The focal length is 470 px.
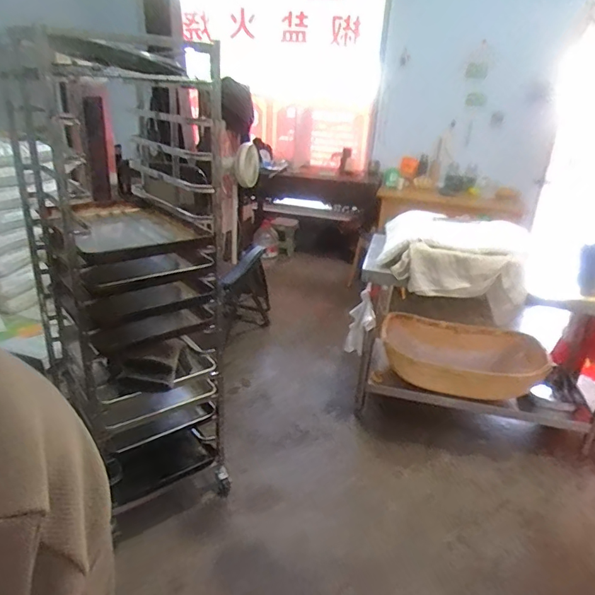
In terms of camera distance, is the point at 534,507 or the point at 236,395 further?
the point at 236,395

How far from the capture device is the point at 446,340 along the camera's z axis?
2485 mm

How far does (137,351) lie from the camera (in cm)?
158.8

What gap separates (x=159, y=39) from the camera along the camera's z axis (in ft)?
4.086

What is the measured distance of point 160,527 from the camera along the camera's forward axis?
71.68 inches

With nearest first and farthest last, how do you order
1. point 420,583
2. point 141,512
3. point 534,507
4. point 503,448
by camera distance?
point 420,583 < point 141,512 < point 534,507 < point 503,448

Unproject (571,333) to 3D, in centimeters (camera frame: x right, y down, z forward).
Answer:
(134.8, 17.8, 233.8)

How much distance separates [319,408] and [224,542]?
0.972 m

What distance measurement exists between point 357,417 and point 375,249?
35.27 inches

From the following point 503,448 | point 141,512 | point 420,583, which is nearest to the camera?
point 420,583

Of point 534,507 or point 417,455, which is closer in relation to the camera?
point 534,507

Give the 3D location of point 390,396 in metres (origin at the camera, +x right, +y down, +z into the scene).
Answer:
(0.514, 0.546, 2.627)

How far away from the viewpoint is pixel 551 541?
1885 millimetres

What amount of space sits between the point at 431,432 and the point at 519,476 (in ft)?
1.473

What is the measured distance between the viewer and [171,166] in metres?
1.834

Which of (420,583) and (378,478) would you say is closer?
(420,583)

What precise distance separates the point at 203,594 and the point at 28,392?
1.690 m

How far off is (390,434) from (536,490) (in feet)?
2.228

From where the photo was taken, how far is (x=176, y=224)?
1.836 metres

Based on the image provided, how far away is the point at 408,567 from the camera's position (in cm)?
169.0

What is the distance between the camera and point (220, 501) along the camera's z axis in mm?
1963

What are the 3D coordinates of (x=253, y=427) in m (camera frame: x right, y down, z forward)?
(-0.231, 0.682, 2.501)

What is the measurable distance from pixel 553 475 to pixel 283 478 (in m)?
1.217
